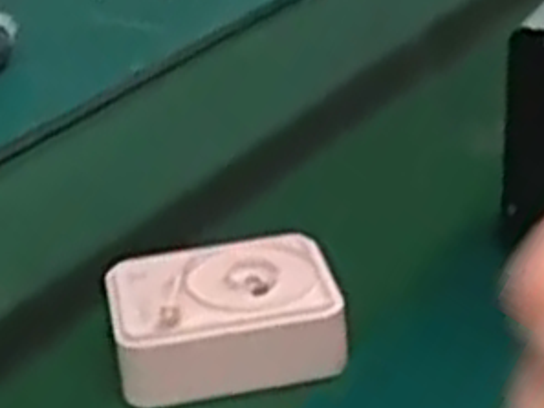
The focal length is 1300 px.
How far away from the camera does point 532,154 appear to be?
2.536ft

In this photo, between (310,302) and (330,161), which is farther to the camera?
(330,161)

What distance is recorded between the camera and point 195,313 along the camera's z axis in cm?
70.3

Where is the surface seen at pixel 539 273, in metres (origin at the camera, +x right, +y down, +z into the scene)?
(0.046, 0.012, 0.225)

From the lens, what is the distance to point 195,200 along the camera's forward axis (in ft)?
3.91

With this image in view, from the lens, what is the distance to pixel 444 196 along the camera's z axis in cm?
105.5

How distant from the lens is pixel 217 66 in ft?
4.29

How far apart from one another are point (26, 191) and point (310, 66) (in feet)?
1.65

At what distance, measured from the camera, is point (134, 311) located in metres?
0.71

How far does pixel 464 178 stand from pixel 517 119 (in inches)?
10.86

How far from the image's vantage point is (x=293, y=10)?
52.94 inches

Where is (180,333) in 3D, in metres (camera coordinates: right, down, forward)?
(-0.049, 0.069, 0.688)

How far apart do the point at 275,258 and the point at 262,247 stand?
0.036 ft

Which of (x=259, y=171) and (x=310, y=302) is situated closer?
(x=310, y=302)

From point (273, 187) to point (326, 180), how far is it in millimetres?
50

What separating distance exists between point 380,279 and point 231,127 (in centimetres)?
40.8

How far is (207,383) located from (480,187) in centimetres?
35.8

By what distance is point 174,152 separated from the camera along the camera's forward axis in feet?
3.96

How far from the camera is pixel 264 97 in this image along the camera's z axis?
1370 mm

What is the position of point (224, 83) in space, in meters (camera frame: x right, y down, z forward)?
(-0.048, -0.122, 1.326)
